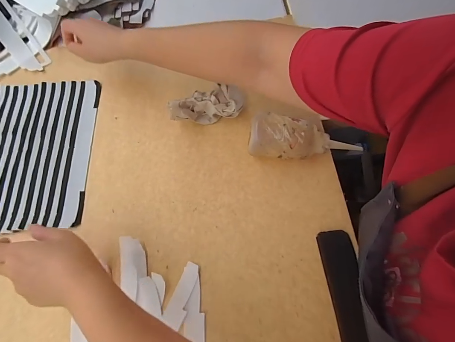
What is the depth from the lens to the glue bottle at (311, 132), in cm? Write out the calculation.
Edges: (248, 141), (363, 149)
True size across the line of sight ≈ 17.1 cm
Size in pixels = sqrt((363 - 248)^2 + (149 - 141)^2) = 115 px
Focal length ≈ 260 px
Distance = focal length * true size / size in pixels = 260 * 17.1 / 115 = 38.7 cm
